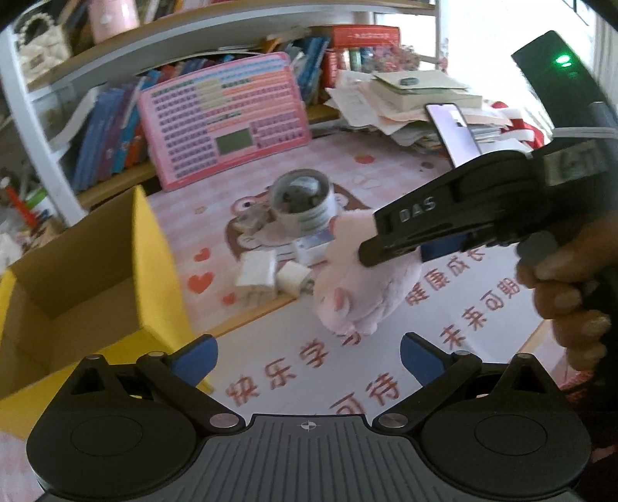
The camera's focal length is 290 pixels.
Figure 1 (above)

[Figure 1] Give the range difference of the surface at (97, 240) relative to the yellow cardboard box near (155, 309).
It's 10.2 cm farther away.
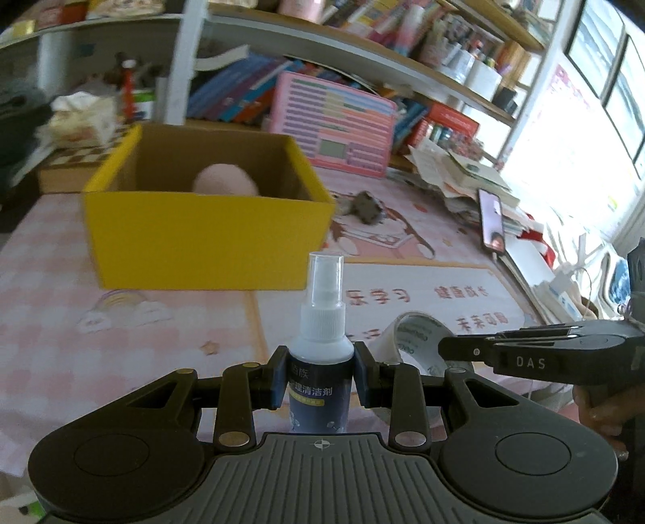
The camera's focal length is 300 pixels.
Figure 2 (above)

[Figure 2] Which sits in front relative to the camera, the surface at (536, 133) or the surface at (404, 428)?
The surface at (404, 428), I think.
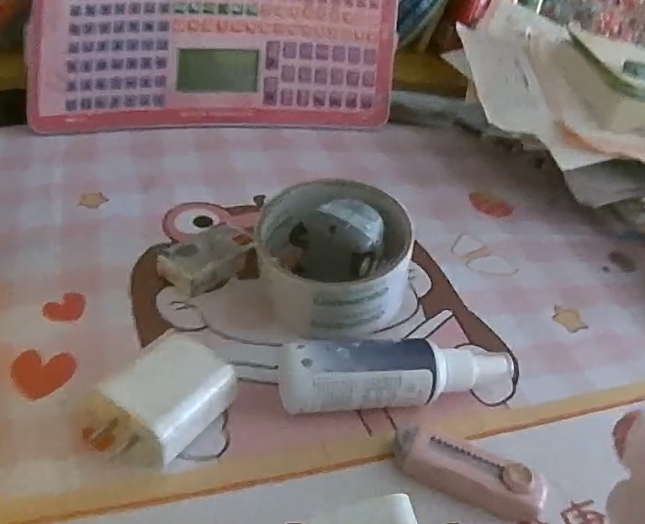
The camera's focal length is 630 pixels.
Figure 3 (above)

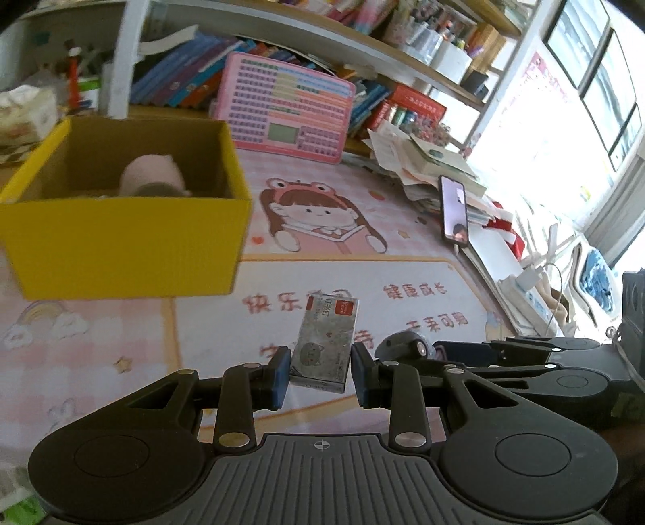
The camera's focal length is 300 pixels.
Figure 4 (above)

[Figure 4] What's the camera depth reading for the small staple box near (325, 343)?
Estimated at 14.4 cm.
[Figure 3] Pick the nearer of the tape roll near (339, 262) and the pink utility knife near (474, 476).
The pink utility knife is nearer.
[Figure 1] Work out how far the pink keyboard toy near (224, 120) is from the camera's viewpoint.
Approximately 48.6 cm.
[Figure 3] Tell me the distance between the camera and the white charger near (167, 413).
Looks like 24.6 cm.
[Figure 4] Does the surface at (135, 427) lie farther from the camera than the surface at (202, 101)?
no
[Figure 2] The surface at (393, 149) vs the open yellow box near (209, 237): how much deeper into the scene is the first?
My estimate is 55.2 cm.
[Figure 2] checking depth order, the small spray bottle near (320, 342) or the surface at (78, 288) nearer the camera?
The small spray bottle near (320, 342), by the look of it.
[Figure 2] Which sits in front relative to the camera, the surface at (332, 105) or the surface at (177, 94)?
The closer one is the surface at (177, 94).
